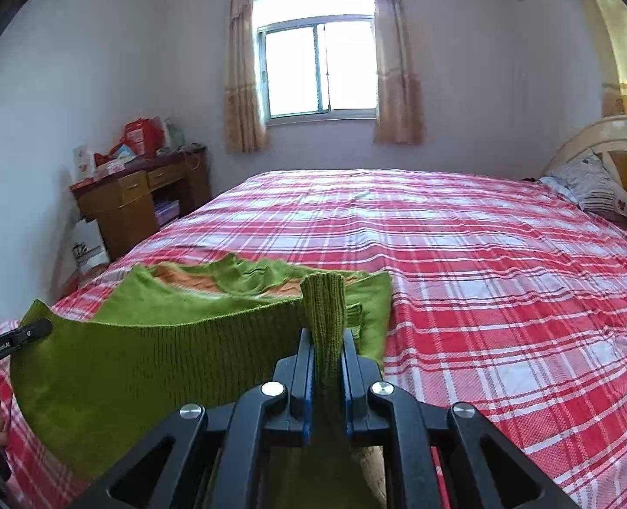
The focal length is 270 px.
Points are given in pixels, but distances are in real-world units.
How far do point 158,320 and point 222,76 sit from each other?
7.955ft

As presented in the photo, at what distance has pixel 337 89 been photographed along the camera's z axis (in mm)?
1930

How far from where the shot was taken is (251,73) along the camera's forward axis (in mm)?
1807

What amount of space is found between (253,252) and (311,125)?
187.2 cm

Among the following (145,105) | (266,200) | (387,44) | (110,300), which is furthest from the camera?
(145,105)

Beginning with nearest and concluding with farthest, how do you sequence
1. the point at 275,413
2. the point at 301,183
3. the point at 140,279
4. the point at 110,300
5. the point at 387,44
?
the point at 275,413 < the point at 110,300 < the point at 140,279 < the point at 301,183 < the point at 387,44

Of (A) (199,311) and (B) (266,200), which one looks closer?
(A) (199,311)

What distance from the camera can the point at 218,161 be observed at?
7.463ft

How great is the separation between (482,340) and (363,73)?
2.265m

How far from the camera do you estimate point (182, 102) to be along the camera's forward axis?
6.730 ft

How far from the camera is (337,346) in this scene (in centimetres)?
9.7

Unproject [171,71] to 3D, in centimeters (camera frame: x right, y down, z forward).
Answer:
(-142.5, -184.2, 191.9)

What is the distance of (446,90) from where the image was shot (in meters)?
1.652

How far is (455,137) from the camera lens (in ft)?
5.911

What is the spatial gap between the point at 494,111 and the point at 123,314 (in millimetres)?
2547

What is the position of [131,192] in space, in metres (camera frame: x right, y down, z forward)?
(-1.186, -0.415, 1.417)

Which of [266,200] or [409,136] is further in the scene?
[409,136]

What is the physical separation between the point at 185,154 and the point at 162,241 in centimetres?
172.8

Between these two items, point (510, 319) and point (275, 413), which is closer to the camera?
point (275, 413)

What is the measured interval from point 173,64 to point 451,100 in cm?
258.9

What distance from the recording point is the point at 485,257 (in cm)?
41.5

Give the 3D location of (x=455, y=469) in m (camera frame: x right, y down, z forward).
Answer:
(0.034, 0.051, 0.041)

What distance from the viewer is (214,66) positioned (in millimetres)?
1876
